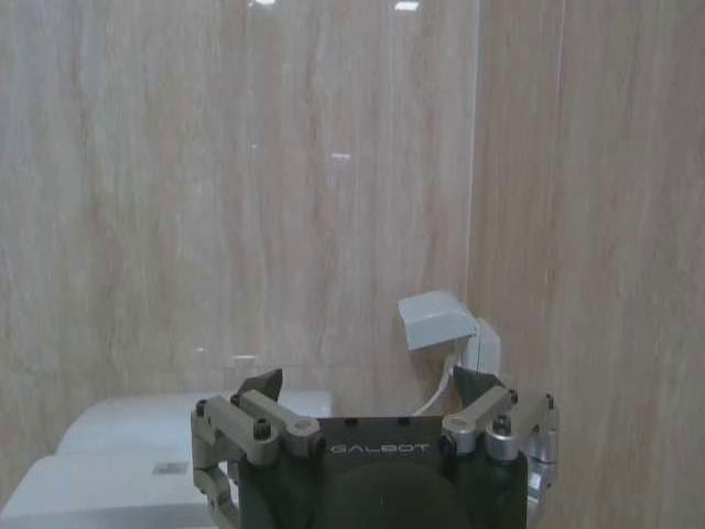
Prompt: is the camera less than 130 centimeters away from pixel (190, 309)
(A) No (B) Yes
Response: B

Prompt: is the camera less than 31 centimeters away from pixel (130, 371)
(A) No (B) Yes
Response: A

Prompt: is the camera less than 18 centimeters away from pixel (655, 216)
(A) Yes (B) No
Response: B

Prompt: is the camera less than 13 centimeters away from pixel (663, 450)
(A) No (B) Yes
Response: A

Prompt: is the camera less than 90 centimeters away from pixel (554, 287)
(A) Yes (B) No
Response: A

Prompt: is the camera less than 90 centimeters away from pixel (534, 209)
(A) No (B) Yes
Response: B

